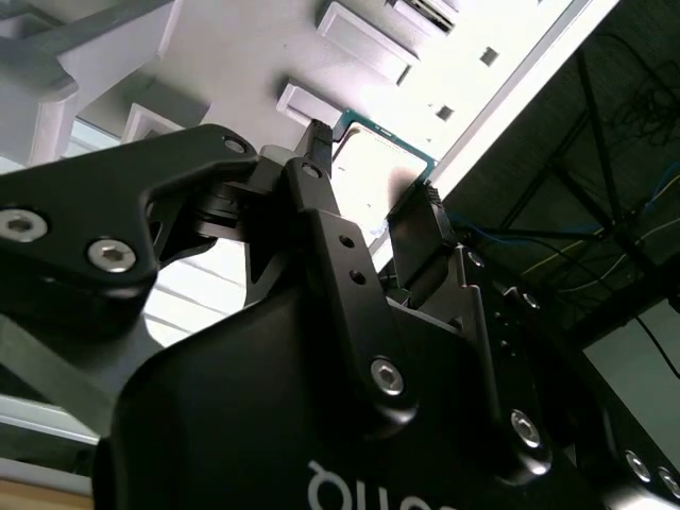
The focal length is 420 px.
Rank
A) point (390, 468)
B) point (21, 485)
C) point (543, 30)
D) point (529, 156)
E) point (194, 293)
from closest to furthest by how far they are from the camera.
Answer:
point (390, 468), point (543, 30), point (194, 293), point (21, 485), point (529, 156)

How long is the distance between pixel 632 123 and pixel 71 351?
141.4 centimetres

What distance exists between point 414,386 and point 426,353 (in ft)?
0.060

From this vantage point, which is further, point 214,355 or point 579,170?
point 579,170

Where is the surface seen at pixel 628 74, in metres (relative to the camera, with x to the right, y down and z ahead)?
(0.738, -0.454, 1.056)

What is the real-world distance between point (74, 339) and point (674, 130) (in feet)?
4.914

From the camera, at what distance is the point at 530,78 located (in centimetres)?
25.2

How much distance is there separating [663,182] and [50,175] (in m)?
1.568

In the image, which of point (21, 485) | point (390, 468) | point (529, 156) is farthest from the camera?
point (529, 156)

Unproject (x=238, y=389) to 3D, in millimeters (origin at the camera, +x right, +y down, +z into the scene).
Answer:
(-15, 20, 62)

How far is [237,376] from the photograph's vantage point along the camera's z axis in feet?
0.210

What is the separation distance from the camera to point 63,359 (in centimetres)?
6.1

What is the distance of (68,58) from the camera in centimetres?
12.8

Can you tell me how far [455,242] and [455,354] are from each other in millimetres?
52

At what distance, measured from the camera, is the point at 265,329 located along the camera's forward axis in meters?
0.073

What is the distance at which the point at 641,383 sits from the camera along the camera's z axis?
1.148 meters

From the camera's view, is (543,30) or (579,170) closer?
(543,30)

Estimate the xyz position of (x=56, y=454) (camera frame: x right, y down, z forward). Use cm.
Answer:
(-109.1, 78.0, 161.7)

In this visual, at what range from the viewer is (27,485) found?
0.868 metres

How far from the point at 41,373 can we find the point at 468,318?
8.4 centimetres

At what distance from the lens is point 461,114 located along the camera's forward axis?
0.876 feet

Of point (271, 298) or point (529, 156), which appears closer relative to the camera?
point (271, 298)

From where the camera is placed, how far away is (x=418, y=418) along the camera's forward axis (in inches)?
2.86
